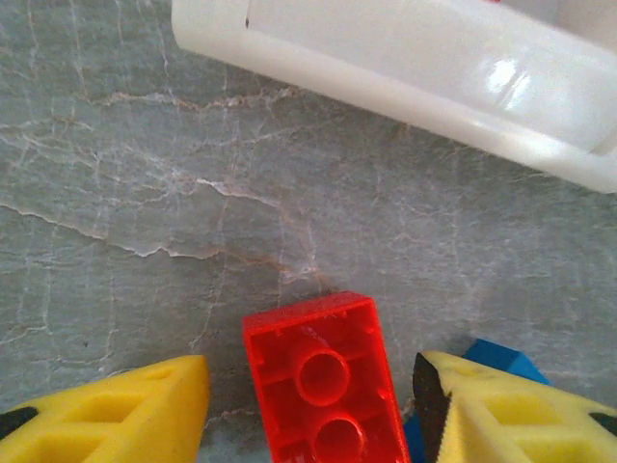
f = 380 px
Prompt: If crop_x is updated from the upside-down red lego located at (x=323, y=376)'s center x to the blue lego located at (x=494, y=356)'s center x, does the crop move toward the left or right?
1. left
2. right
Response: 2

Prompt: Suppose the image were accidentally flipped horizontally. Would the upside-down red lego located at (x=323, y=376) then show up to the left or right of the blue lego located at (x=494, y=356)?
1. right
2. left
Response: 1

